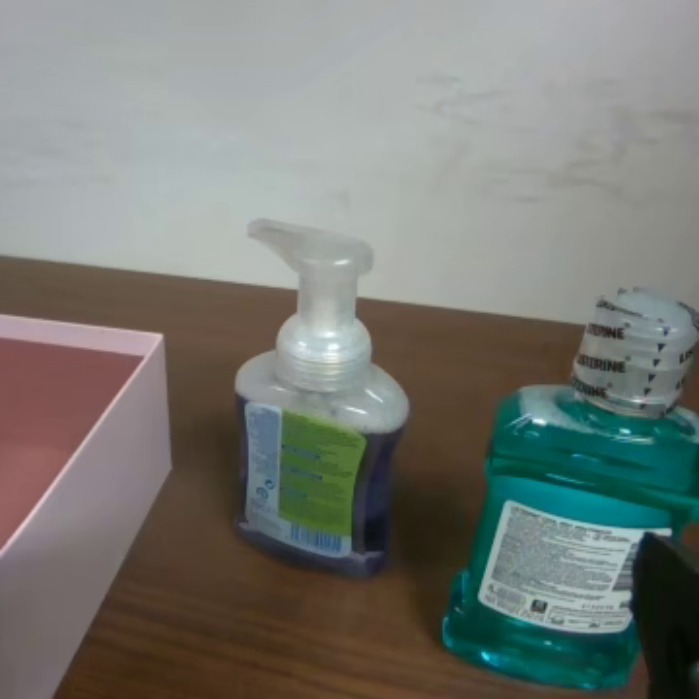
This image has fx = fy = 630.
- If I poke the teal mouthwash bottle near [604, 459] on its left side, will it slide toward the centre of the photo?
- no
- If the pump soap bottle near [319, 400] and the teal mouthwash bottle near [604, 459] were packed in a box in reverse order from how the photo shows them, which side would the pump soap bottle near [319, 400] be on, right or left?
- right
